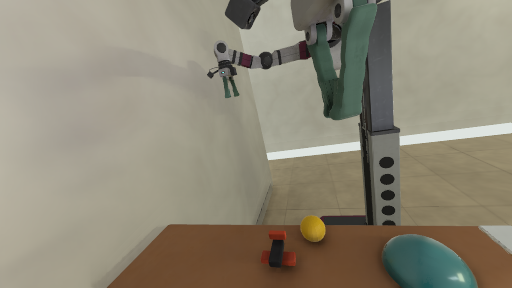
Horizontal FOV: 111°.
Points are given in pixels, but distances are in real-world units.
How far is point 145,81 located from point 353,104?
2.495ft

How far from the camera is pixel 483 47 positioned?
91.44 inches

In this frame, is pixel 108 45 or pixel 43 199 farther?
pixel 108 45

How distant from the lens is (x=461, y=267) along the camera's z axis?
27.1 cm

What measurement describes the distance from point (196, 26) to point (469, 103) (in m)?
3.674

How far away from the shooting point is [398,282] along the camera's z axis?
29.6 centimetres

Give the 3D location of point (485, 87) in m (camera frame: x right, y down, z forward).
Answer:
(3.119, -0.768, 2.436)

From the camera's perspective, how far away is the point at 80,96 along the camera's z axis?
487mm

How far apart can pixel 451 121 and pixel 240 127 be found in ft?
10.582

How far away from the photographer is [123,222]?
54.6 centimetres

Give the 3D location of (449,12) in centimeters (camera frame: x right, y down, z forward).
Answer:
(248.7, -169.0, 230.5)

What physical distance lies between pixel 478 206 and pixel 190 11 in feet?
7.808

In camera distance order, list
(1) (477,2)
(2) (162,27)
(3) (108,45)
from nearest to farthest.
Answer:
(3) (108,45) < (2) (162,27) < (1) (477,2)

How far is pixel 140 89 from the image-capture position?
0.664 meters

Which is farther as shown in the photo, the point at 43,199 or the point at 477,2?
the point at 477,2

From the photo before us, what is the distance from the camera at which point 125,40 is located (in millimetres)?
634

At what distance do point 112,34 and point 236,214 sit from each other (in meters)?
1.127

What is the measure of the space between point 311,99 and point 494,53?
7.526 feet

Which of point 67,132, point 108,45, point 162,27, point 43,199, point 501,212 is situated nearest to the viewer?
point 43,199

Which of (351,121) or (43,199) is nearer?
(43,199)

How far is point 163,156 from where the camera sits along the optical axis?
72.2cm

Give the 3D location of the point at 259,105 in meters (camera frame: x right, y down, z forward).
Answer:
(0.065, -0.712, 3.318)

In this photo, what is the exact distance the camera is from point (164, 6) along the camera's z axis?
2.777 ft
